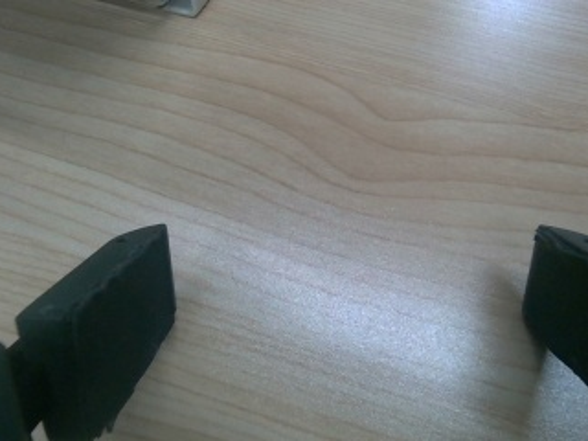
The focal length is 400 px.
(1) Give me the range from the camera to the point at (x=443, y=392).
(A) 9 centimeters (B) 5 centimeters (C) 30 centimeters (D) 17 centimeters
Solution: A
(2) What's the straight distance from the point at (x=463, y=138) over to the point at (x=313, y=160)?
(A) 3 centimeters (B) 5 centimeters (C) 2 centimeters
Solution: B
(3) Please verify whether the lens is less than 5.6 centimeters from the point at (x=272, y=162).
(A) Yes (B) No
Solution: B
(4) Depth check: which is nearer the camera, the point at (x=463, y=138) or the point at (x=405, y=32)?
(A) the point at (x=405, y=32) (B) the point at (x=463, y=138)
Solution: B
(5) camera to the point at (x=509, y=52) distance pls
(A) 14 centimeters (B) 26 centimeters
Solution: A
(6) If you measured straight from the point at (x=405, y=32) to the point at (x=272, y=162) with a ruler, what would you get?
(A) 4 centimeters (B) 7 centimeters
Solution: B
